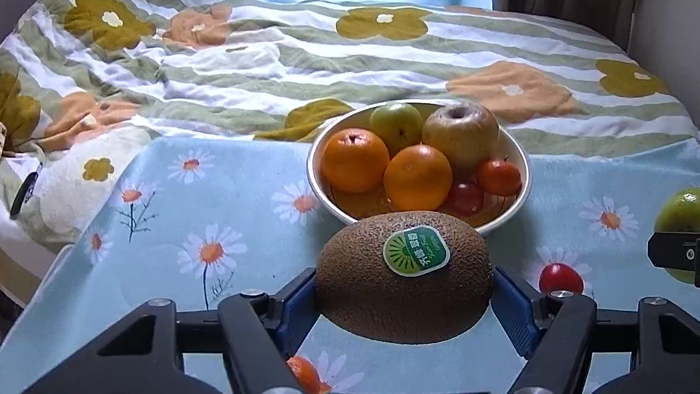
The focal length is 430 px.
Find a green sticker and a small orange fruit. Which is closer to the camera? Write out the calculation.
Green sticker: at (415, 251), depth ≈ 13.0 cm
Small orange fruit: at (419, 173), depth ≈ 34.5 cm
Compare the depths: 13.0 < 34.5
Answer: green sticker
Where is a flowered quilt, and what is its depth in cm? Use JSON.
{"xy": [101, 72], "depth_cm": 91.5}
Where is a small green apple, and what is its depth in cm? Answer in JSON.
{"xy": [695, 209], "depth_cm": 18.8}
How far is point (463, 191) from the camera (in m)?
0.359
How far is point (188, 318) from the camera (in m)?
0.095
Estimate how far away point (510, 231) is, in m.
0.368
